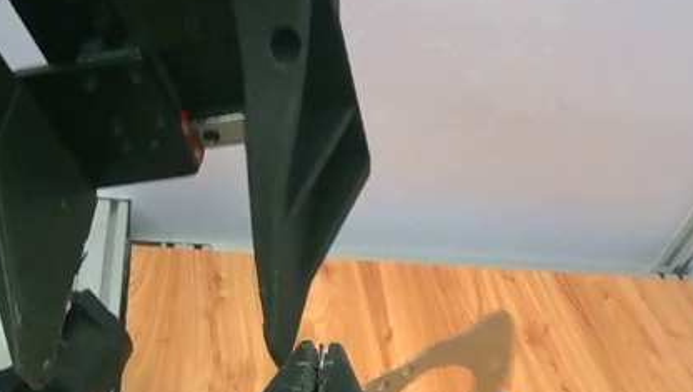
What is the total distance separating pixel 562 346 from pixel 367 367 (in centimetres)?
23.3

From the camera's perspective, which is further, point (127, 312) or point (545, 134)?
point (545, 134)

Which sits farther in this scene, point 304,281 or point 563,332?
point 563,332

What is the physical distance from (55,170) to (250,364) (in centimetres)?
46.1

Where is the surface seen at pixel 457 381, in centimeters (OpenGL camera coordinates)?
(10.9, -18.3, -69.5)

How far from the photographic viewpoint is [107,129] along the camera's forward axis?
23.3cm

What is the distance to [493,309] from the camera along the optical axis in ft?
2.604

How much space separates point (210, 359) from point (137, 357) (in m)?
0.065

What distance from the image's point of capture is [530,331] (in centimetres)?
77.8

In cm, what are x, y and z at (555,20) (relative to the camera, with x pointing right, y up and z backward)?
(21.0, 17.4, -73.9)

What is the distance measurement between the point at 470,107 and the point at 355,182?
57.4 cm

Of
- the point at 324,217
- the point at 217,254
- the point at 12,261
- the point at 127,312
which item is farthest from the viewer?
the point at 217,254

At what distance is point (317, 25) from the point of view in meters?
0.197

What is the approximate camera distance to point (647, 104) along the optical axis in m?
0.817

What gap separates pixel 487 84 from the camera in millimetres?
772

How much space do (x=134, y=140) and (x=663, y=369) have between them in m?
0.720

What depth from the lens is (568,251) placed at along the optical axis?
0.941m

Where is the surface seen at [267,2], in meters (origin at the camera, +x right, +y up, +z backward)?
(-0.019, 0.046, -0.178)

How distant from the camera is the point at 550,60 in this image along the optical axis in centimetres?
76.4

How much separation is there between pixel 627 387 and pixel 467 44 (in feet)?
1.300

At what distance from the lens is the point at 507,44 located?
2.449 feet

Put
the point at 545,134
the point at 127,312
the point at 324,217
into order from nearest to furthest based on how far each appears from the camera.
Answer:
the point at 324,217
the point at 127,312
the point at 545,134

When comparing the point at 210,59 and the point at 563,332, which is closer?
the point at 210,59
